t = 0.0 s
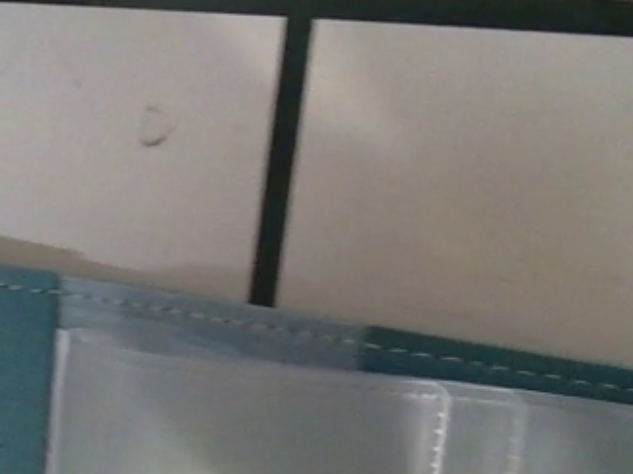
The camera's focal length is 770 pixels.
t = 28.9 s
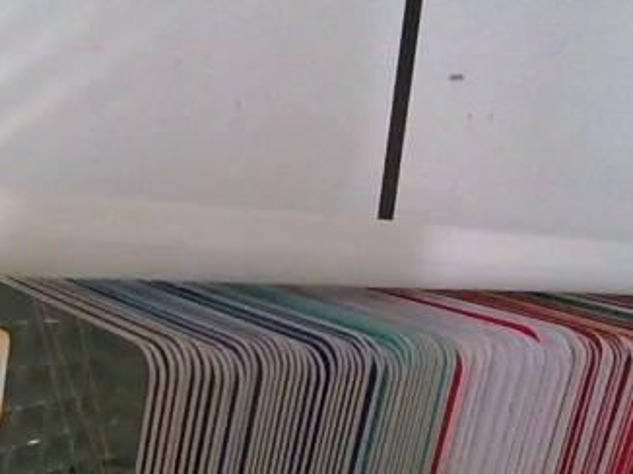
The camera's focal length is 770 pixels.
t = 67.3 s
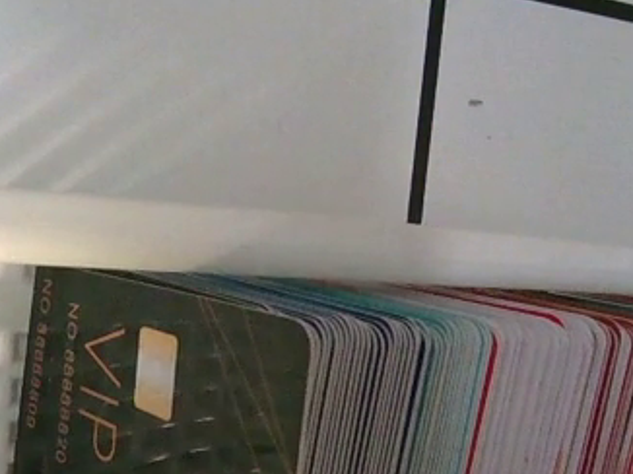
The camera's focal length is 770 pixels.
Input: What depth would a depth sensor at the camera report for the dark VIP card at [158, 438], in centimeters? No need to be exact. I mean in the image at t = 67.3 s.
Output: It's about 9 centimetres away.
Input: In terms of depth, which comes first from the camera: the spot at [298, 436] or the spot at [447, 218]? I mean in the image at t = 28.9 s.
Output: I'd say the spot at [298, 436].
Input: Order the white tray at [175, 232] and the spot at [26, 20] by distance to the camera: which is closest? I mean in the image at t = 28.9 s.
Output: The nearer one is the white tray at [175, 232].
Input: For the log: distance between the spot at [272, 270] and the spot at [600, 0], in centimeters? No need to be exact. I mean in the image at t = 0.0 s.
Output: ~5 centimetres
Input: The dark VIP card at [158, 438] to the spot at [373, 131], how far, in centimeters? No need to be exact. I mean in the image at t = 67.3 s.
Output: The distance is about 9 centimetres.
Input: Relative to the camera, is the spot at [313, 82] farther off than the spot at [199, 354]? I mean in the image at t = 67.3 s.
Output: yes
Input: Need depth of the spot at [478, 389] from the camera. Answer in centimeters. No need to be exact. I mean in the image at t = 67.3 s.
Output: Estimated at 10 centimetres.
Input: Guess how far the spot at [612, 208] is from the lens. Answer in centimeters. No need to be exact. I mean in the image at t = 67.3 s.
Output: Roughly 20 centimetres.
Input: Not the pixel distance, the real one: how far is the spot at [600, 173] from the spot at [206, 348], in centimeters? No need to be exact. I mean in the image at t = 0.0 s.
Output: About 5 centimetres apart.
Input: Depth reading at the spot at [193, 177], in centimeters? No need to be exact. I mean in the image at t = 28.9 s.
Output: Its depth is about 13 centimetres.
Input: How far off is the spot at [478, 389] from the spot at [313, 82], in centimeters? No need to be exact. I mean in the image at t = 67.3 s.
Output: Best guess: 7 centimetres.
